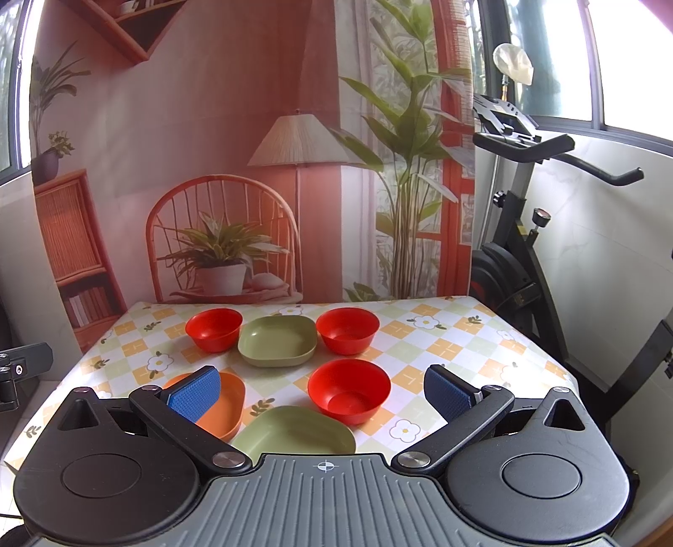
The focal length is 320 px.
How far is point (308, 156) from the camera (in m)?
0.72
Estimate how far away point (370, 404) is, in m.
0.47
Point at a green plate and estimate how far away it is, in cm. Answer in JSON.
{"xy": [284, 430], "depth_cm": 41.7}
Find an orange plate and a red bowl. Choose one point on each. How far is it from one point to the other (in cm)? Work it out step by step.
Orange plate: pixel (221, 420), depth: about 43.9 cm
Red bowl: pixel (349, 390), depth: about 49.4 cm
Difference across the image: about 20.2 cm
Depth difference = 49.4 - 43.9 = 5.5 cm
Distance = sqrt(difference across the image^2 + depth difference^2) = sqrt(20.2^2 + 5.5^2) = 20.9 cm
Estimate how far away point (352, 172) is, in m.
0.76
